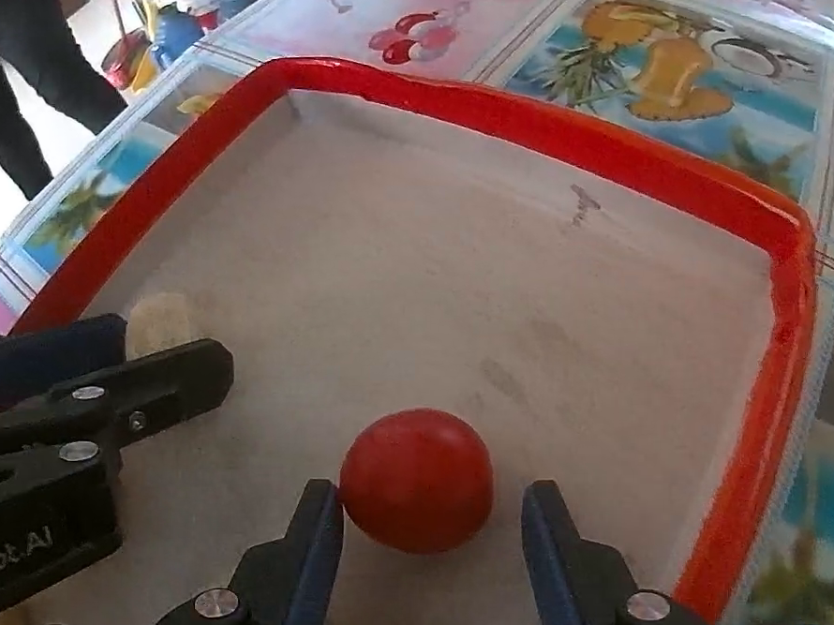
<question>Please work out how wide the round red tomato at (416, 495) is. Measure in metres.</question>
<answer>About 0.032 metres.</answer>
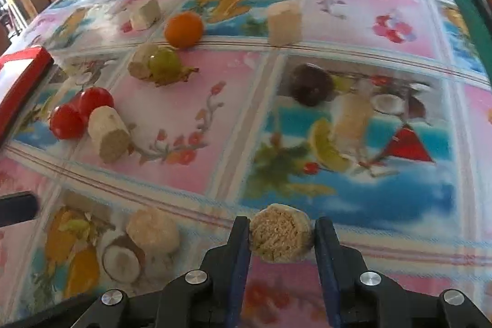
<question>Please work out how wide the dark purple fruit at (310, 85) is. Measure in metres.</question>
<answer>About 0.030 metres.</answer>
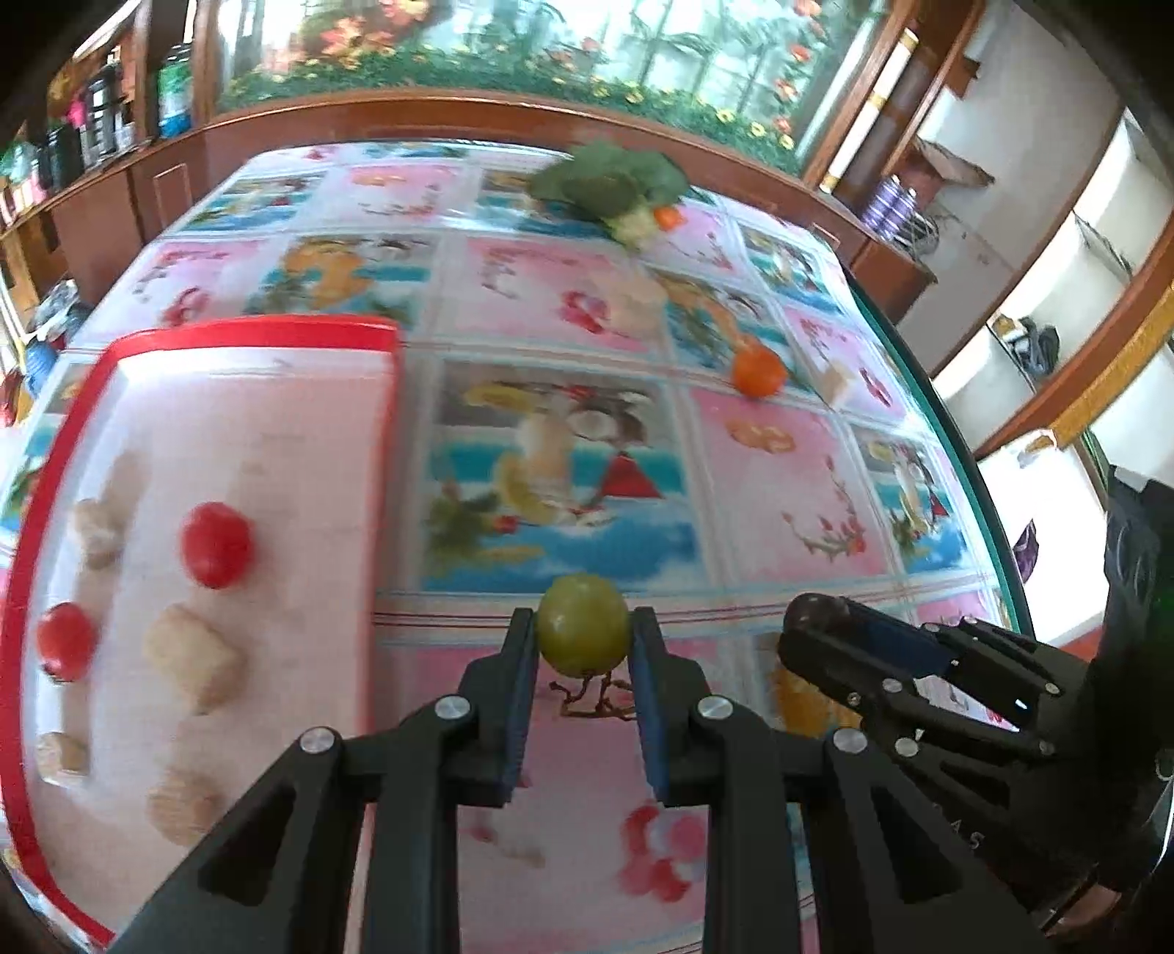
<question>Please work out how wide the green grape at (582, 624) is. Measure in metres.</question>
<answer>About 0.024 metres.</answer>
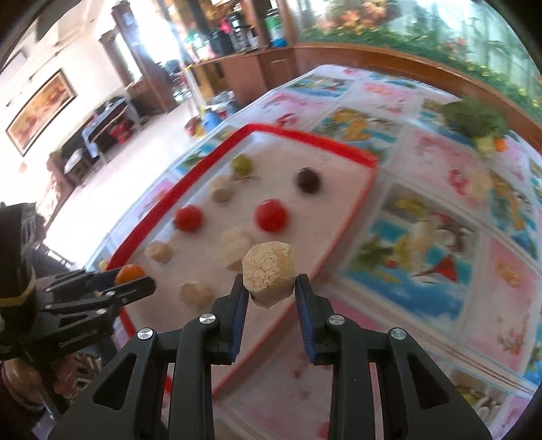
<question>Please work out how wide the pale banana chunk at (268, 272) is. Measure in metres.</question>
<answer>About 0.028 metres.</answer>
